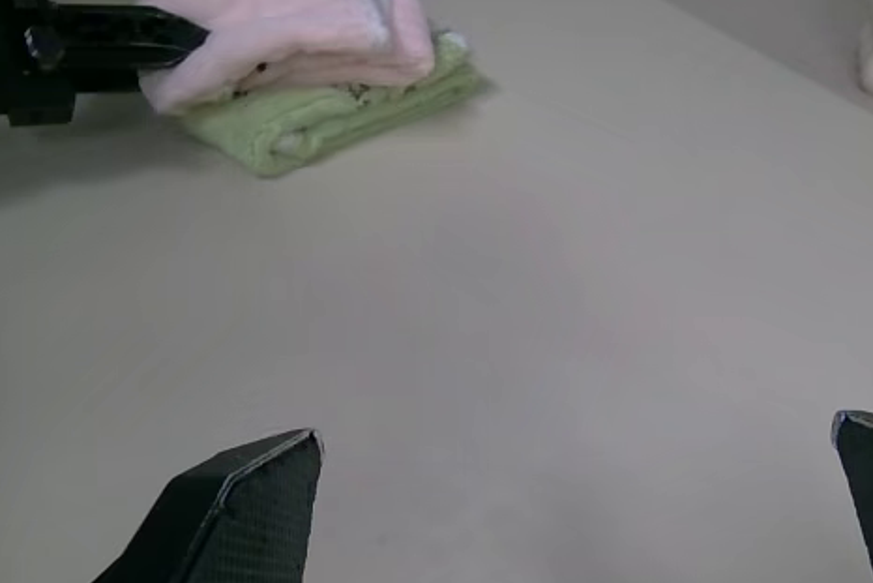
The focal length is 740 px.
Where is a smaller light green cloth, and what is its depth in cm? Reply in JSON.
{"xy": [278, 134], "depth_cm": 38.0}
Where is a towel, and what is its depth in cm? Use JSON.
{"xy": [289, 21], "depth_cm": 37.2}
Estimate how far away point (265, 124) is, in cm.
38.1
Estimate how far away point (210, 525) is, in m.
0.068
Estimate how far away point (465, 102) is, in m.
0.456
